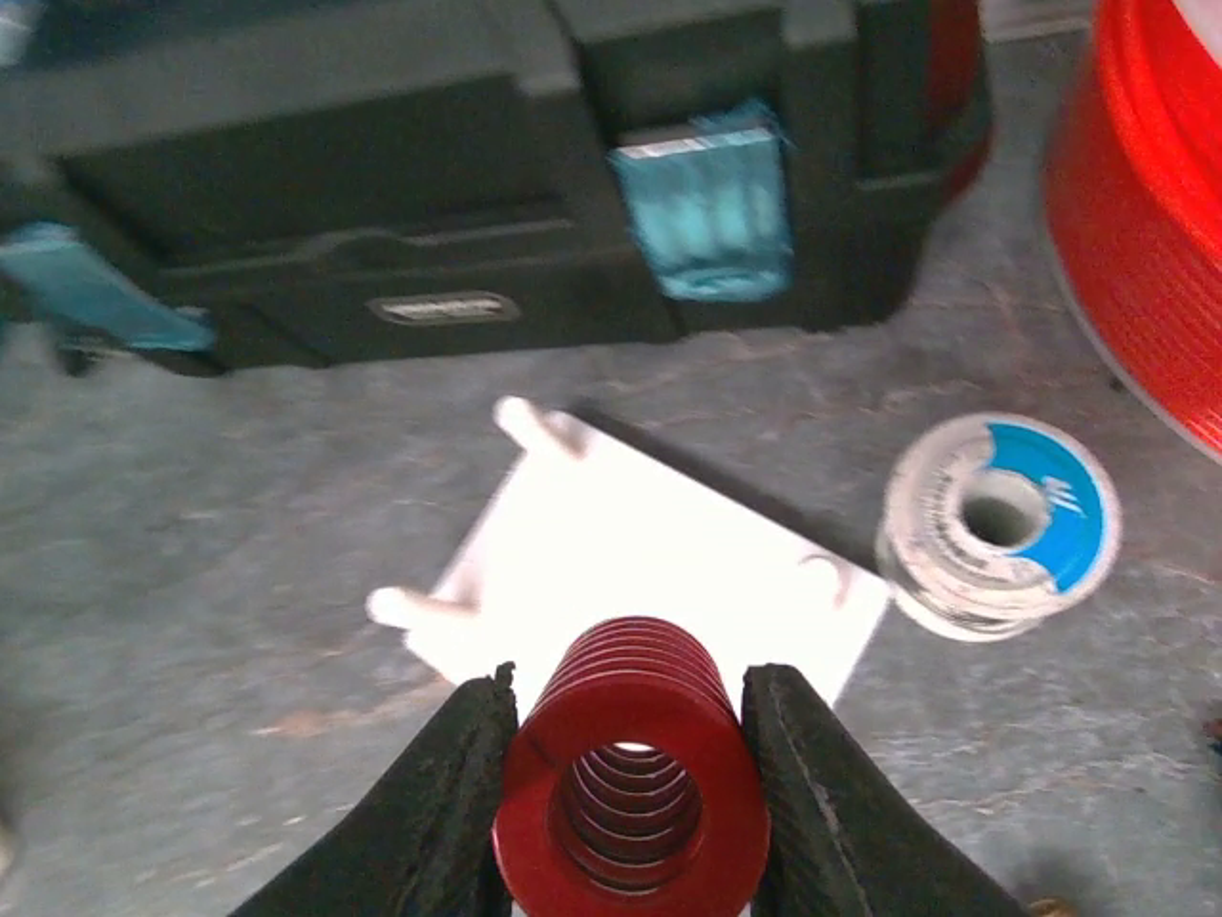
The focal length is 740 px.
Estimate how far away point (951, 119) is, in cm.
20.7
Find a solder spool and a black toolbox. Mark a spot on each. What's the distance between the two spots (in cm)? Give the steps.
Solder spool: pixel (999, 533), depth ≈ 22.8 cm
Black toolbox: pixel (325, 180), depth ≈ 21.5 cm
Difference across the image ≈ 22.9 cm
Depth difference = 22.8 - 21.5 = 1.3 cm
Straight-line distance = sqrt(difference across the image^2 + depth difference^2) = sqrt(22.9^2 + 1.3^2) = 22.9 cm
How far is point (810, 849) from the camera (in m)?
0.061
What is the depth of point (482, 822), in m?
0.073
